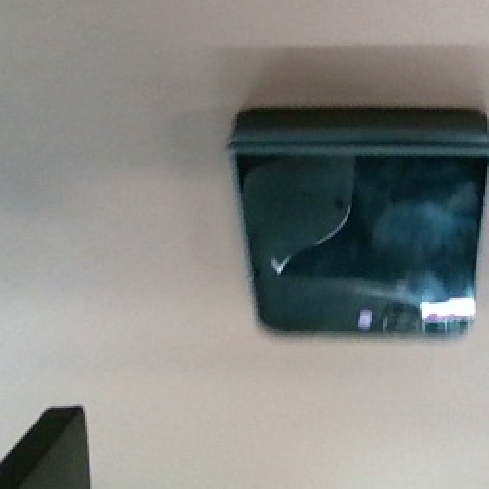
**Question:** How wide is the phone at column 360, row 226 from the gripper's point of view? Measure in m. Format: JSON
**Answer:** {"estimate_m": 0.069}

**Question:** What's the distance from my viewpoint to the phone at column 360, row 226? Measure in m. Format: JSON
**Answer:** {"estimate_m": 0.218}

